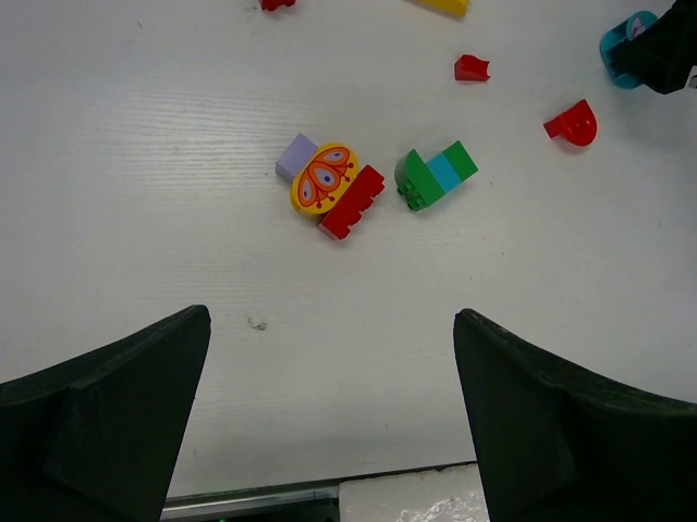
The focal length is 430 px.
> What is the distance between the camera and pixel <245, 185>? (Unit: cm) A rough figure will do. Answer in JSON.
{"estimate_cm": 36}
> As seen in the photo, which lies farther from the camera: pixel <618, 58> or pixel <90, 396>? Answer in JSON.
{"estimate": "pixel <618, 58>"}
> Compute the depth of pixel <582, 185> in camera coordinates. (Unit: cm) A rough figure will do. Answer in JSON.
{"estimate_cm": 42}
